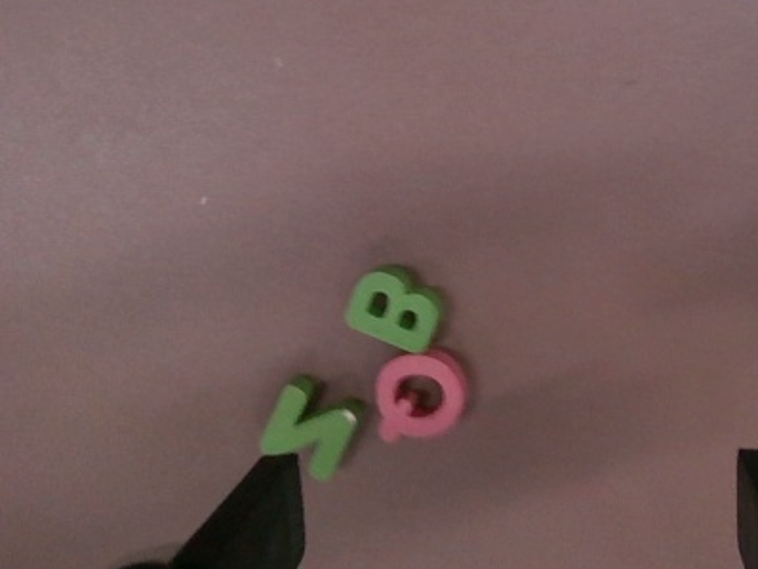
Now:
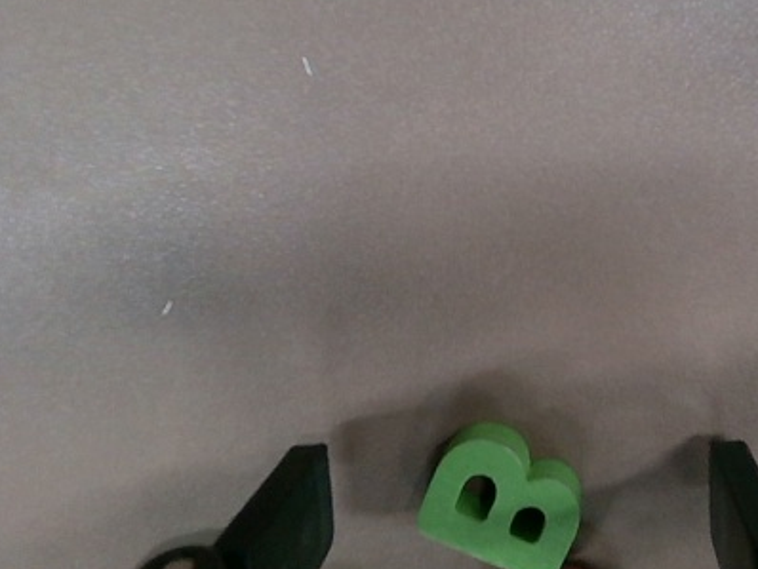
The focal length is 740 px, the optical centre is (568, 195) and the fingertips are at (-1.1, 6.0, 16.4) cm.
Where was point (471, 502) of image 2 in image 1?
[375, 307]
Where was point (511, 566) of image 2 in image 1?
[398, 343]
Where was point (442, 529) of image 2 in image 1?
[360, 323]
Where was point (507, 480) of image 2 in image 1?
[395, 294]
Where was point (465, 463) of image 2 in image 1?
[371, 285]
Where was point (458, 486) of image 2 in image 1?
[367, 298]
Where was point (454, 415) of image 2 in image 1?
[367, 260]
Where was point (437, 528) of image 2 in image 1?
[357, 322]
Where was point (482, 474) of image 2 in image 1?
[381, 291]
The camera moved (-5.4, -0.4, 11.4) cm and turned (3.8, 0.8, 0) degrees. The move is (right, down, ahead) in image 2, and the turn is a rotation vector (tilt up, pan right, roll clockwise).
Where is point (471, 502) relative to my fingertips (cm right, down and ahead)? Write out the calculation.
Match in image 1: (375, 307)
Lens distortion: small
With the camera's turn undone = (375, 307) rotated by (-3.8, -0.8, 0) degrees = (361, 358)
Shift in y = 358 − 502 = -144 px
Pixels from centre = 358 − 195 = 163 px
Depth = (focal length × move down − pixels from centre × move ahead) ÷ shift = (740 × (-0.4) − 163 × 11.4) ÷ (-144) = (-296 − 1858.2) ÷ (-144) = -2154.2 ÷ (-144) = 15.0 cm
Right of the camera = (x − centre x) × depth ÷ focal length = (471 − 568) × 15.0 ÷ 740 = -2.0 cm
Down from the camera = (y − centre y) × depth ÷ focal length = (502 − 195) × 15.0 ÷ 740 = 6.2 cm
Offset = (right, down, depth) − fingertips = (-2.0, 6.2, 15.0) − (-1.1, 6.0, 16.4) = (-0.9, 0.2, -1.4) cm
Would the fingertips close on that exact spot? yes
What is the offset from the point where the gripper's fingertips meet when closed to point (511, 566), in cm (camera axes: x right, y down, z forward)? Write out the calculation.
Match in image 1: (398, 343)
Lens distortion: small
With the camera's turn undone = (398, 343) rotated by (-3.8, -0.8, 0) degrees = (384, 395)
Shift in y = 395 − 566 = -171 px
Pixels from centre = 395 − 195 = 200 px
Depth = (focal length × move down − pixels from centre × move ahead) ÷ shift = (740 × (-0.4) − 200 × 11.4) ÷ (-171) = (-296 − 2280) ÷ (-171) = -2576 ÷ (-171) = 15.1 cm
Right of the camera = (x − centre x) × depth ÷ focal length = (511 − 568) × 15.1 ÷ 740 = -1.2 cm
Down from the camera = (y − centre y) × depth ÷ focal length = (566 − 195) × 15.1 ÷ 740 = 7.6 cm
Offset = (right, down, depth) − fingertips = (-1.2, 7.6, 15.1) − (-1.1, 6.0, 16.4) = (-0.1, 1.6, -1.3) cm
Would the fingertips close on that exact spot? maybe
